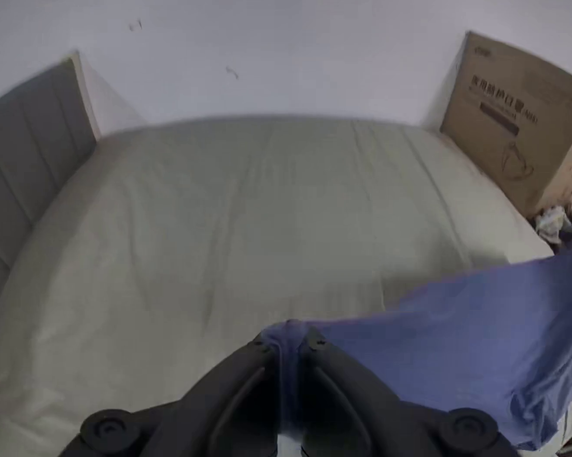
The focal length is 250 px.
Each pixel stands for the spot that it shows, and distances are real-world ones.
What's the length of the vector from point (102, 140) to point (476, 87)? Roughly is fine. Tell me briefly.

Just about 1490 mm.

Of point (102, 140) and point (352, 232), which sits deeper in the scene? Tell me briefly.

Point (102, 140), I'd say.

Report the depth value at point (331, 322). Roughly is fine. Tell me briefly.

That's 337 mm.

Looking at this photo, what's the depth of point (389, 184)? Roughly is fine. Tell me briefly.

Looks like 585 mm.

